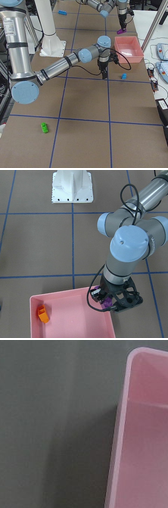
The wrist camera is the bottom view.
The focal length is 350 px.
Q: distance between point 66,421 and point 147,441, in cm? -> 8.9 centimetres.
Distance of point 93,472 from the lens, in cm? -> 36.5 centimetres.
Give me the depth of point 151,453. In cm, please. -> 37.2 centimetres.
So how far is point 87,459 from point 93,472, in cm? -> 1.6 centimetres.
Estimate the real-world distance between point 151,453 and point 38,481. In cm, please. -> 12.0 centimetres.
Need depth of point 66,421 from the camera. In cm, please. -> 37.8 centimetres.
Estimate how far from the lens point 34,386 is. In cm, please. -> 38.7 centimetres.
